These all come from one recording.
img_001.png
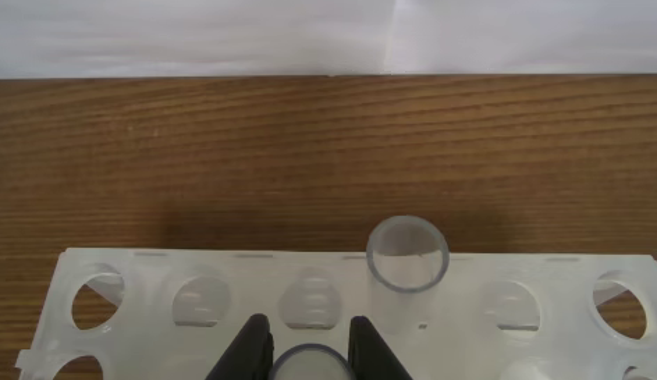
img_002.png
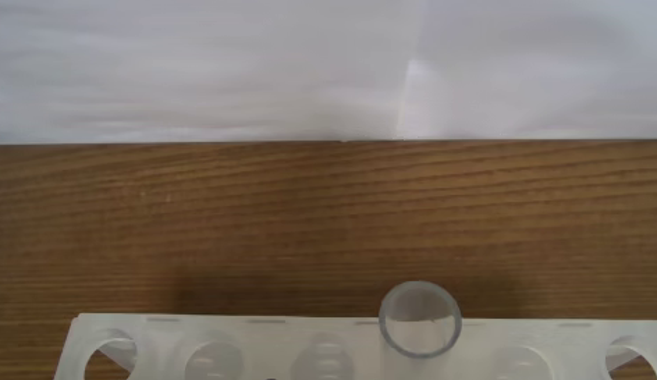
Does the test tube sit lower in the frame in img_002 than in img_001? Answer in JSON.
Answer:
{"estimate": "yes"}
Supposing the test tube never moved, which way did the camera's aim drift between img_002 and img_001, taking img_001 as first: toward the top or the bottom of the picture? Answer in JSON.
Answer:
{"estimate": "the top"}
